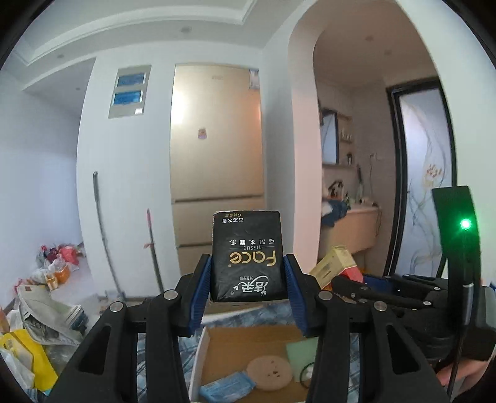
**Question:** Would you say the plaid cloth @ 272,314 or the black tissue pack is farther from the camera?
**Answer:** the plaid cloth

**Question:** For a 3.1 in opening, is the black tissue pack narrow enough?
**Answer:** yes

**Question:** How far off is the cardboard box @ 226,350 from whoever took this picture? No need to be exact.
**Answer:** about 12 in

